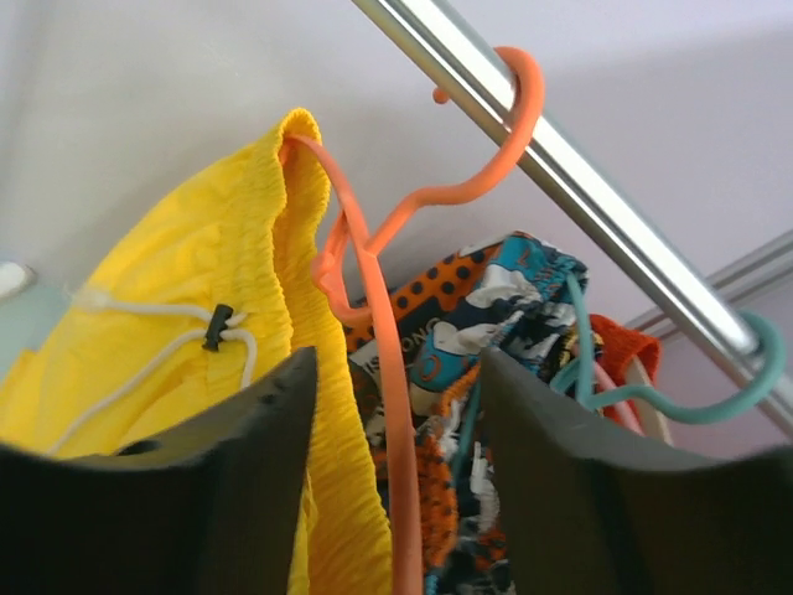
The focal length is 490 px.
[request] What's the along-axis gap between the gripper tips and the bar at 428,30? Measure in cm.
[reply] Around 8.2 cm to go.
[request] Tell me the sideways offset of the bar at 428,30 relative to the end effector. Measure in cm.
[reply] It comes to 0.9 cm to the right.
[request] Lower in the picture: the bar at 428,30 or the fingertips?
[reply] In the picture, the fingertips appear lower than the bar at 428,30.
